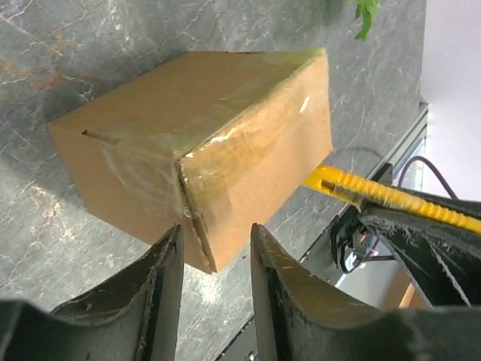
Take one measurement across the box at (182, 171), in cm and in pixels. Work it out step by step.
Real size ≈ 14.2 cm
Opposite edges: (98, 215), (328, 96)
Size in the image = √((328 − 98)² + (215 − 96)²) = 259 px
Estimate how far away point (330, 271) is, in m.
0.542
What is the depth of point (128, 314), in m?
0.065
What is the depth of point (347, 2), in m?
0.410
